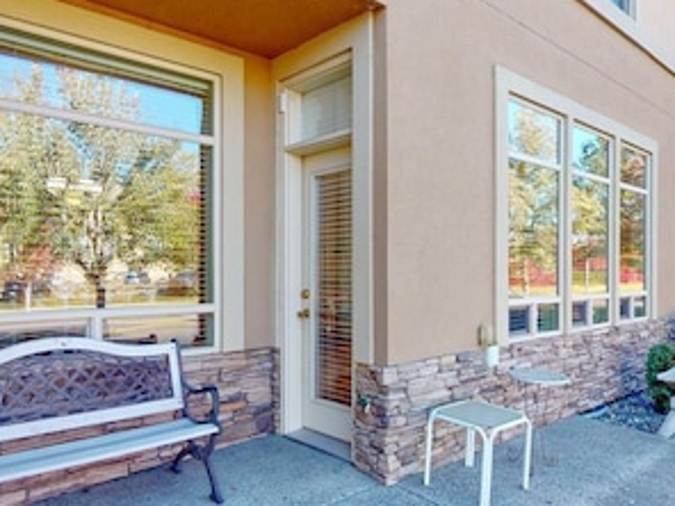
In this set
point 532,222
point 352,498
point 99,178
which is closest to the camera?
point 352,498

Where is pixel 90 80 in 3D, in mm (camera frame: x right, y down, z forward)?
(-1747, -1245, 4365)

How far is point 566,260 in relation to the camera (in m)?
5.58

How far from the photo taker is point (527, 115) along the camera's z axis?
206 inches

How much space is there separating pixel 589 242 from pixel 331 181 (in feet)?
10.5

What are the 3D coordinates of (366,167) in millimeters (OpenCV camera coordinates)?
(246, -626, 4099)

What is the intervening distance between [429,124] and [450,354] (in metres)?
1.85

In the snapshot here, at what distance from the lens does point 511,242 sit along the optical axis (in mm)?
5019

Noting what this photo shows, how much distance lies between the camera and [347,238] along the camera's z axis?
4617 mm

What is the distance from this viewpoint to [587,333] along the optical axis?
582 cm

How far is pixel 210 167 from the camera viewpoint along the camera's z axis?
4835mm

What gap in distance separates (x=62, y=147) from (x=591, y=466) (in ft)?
15.3

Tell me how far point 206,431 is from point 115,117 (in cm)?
243

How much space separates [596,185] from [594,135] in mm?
573

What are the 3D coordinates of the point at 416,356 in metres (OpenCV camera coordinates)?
(0.63, 0.80, 4.12)

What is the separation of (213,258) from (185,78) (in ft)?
4.88

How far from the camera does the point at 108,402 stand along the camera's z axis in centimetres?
394

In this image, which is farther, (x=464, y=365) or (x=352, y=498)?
(x=464, y=365)

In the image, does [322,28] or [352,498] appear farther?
[322,28]

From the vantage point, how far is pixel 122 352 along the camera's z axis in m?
4.07

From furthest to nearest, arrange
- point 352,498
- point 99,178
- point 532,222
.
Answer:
1. point 532,222
2. point 99,178
3. point 352,498

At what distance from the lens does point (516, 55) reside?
5.01 meters
